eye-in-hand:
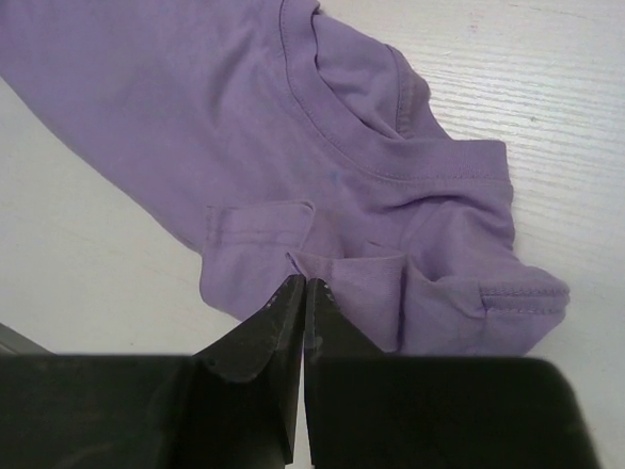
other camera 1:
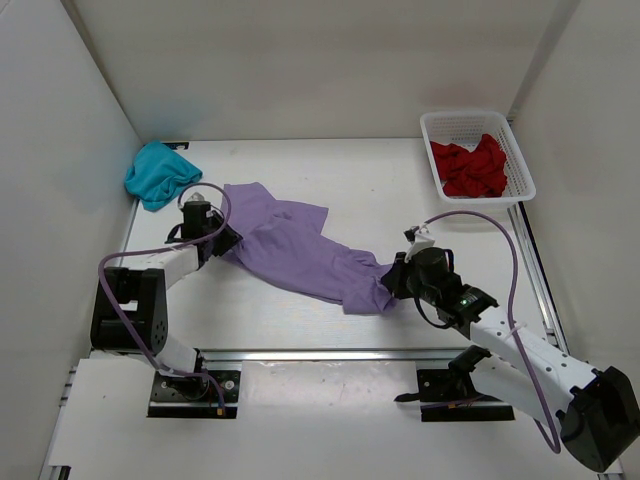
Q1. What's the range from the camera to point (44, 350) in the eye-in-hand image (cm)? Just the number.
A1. 32.0

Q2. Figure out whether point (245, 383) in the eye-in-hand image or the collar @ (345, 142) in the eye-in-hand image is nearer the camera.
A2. point (245, 383) in the eye-in-hand image

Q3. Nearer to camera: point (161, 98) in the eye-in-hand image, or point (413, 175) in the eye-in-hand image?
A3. point (413, 175) in the eye-in-hand image

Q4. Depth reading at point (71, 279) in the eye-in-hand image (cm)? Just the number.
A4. 31.1

